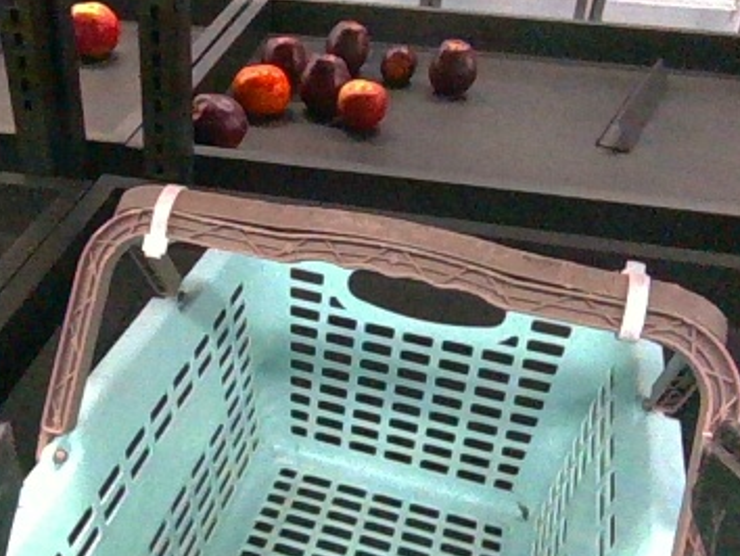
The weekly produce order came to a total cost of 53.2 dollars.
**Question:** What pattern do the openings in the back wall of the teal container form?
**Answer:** They form a grid of small rectangular slots.

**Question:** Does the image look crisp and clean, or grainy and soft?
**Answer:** Grainy and soft

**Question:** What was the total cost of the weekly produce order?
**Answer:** The weekly produce order cost 53.2 dollars.

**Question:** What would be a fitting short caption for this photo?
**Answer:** Empty basket beside a fruit shelf

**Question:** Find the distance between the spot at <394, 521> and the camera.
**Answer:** 61.1 centimeters

